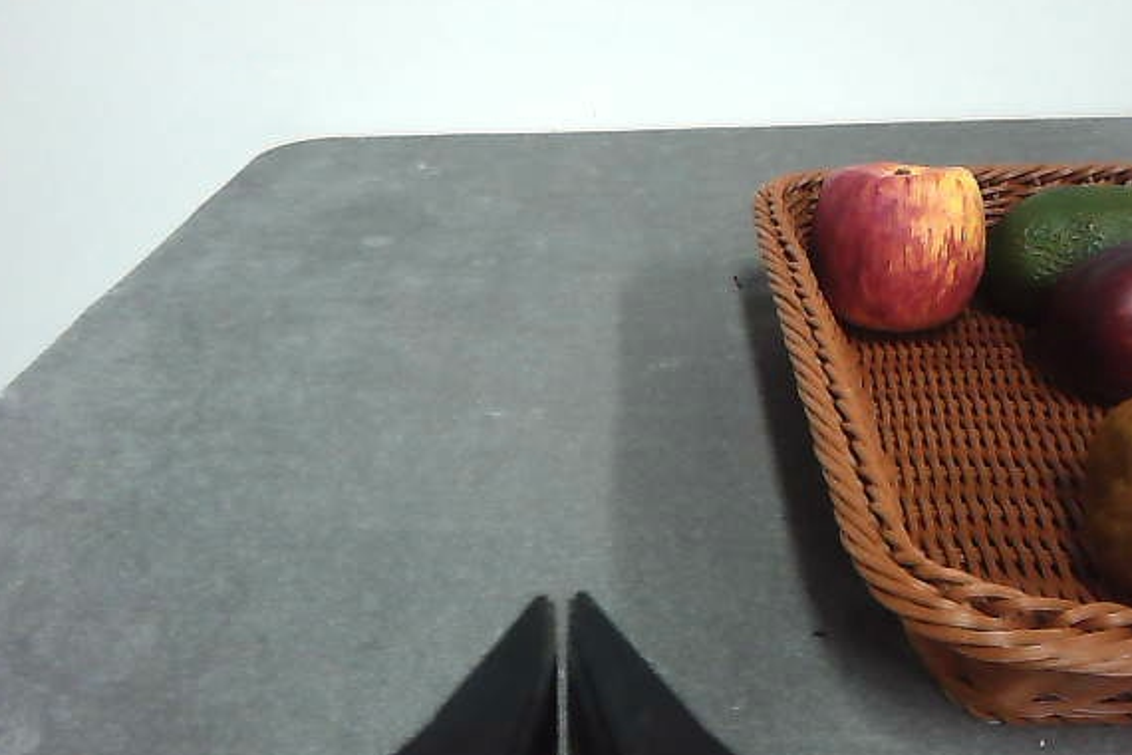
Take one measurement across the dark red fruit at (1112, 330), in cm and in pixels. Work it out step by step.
True size ≈ 5.4 cm
Edges: (1112, 249), (1112, 394)
Size in pixels = 394 - 249 = 145 px
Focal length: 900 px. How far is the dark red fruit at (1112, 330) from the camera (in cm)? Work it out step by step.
Distance = focal length × true size / size in pixels = 900 × 5.4 / 145 = 33.5 cm
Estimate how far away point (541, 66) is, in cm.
68.4
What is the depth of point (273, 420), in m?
0.378
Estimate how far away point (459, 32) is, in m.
0.673
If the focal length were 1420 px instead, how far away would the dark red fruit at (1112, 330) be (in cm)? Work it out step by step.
Distance = focal length × true size / size in pixels = 1420 × 5.4 / 145 = 52.9 cm
